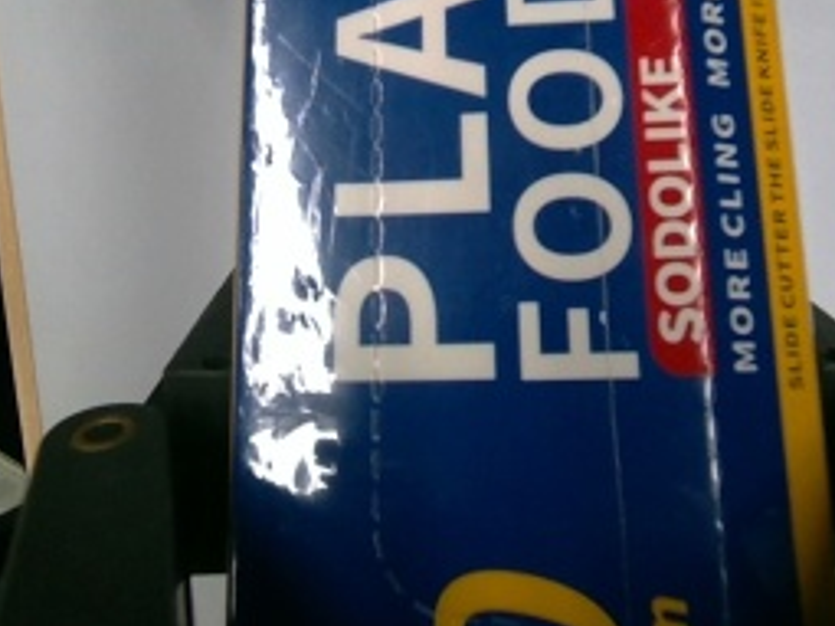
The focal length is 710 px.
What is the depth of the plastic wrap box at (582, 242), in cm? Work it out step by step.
Actual size ≈ 5.6 cm
Edges: (240, 242), (797, 242)
Size in the image = 797 - 240 = 557 px
Depth = focal length · actual size / size in the image = 710 · 5.6 / 557 = 7.1 cm
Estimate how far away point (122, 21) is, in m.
0.26
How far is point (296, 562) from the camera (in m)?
0.07
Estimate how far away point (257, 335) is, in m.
0.07
